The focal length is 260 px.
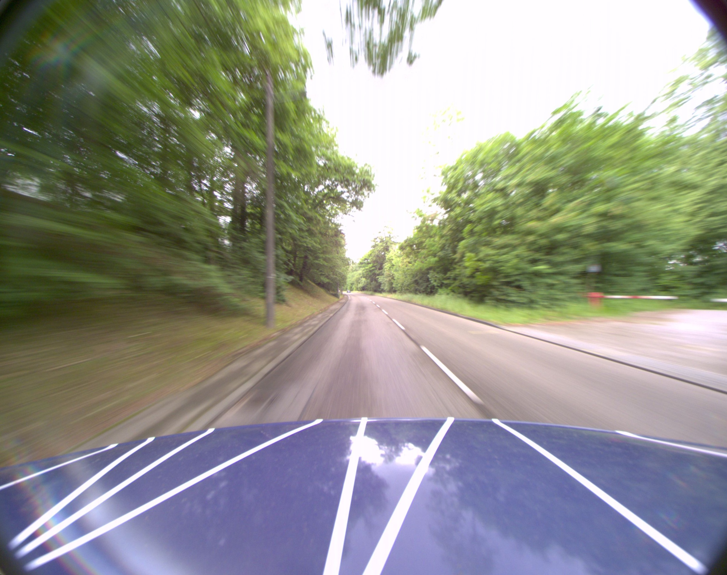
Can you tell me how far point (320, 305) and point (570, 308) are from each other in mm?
16350

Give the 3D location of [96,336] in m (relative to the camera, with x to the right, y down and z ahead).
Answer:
(-4.95, 0.85, 4.71)

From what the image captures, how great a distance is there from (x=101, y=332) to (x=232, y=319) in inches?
151

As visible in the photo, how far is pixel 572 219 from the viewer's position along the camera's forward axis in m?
9.90

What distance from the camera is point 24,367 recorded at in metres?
3.39

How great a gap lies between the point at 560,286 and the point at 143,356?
1368cm

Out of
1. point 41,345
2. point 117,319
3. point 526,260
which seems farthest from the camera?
point 526,260

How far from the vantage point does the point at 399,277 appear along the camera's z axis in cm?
3653

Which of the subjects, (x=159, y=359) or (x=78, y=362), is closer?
(x=78, y=362)

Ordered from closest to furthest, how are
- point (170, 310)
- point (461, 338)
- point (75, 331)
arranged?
point (75, 331) → point (170, 310) → point (461, 338)

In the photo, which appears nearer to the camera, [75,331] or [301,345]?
[75,331]

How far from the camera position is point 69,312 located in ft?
15.3

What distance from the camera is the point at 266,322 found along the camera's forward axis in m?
8.96

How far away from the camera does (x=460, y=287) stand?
20.7 meters

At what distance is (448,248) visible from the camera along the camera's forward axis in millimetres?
20428

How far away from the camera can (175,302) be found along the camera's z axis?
7237 mm

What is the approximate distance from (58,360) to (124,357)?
827 millimetres

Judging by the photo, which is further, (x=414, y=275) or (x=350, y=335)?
(x=414, y=275)

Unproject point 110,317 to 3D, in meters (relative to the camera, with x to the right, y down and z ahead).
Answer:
(-5.21, 0.56, 5.23)

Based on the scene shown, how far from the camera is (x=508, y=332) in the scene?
8.93m

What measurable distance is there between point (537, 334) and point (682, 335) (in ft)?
11.2

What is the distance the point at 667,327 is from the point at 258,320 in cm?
1370

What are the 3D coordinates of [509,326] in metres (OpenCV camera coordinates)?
(5.33, 1.31, 9.40)
